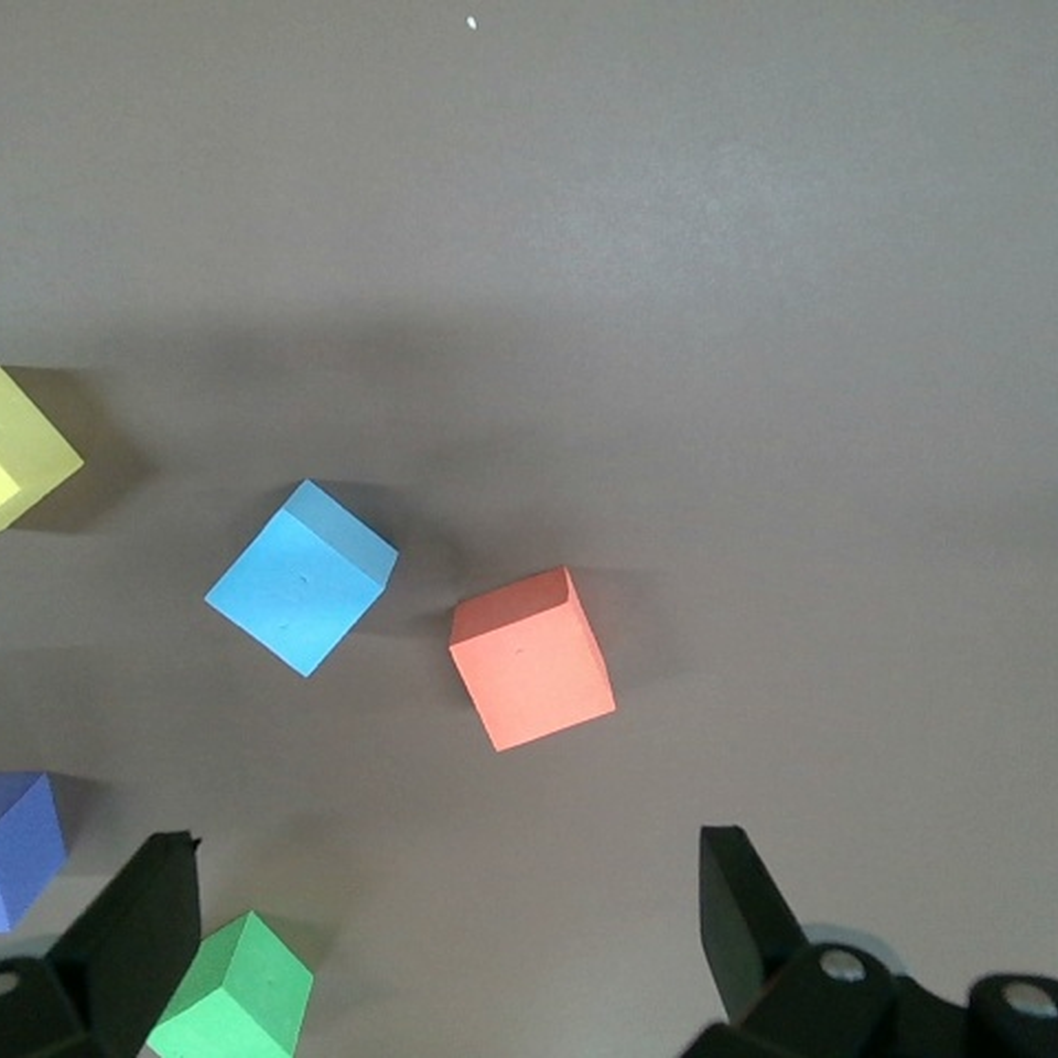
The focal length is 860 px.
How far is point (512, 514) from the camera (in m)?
0.443
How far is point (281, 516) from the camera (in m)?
0.383
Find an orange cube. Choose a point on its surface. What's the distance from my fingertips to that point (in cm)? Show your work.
Where the fingertips would meet: pixel (449, 843), depth ≈ 16.4 cm
Orange cube: pixel (532, 657), depth ≈ 40.5 cm
Ahead = object depth - fingertip depth = 40.5 - 16.4 = 24.1 cm
Right of the fingertips ≈ 2.3 cm
Down from the fingertips ≈ 0.0 cm
Total distance = √(ahead² + right² + down²) = √(24.1² + 2.3² + 0.0²) = 24.2 cm
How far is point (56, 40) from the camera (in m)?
0.381
